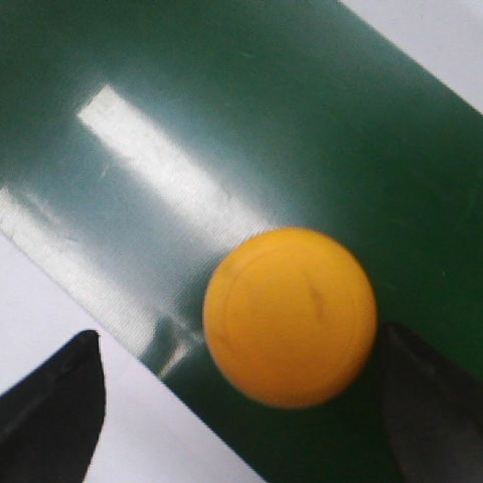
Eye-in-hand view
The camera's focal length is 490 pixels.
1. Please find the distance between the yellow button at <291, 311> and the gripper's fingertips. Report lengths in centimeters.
1.7 centimeters.
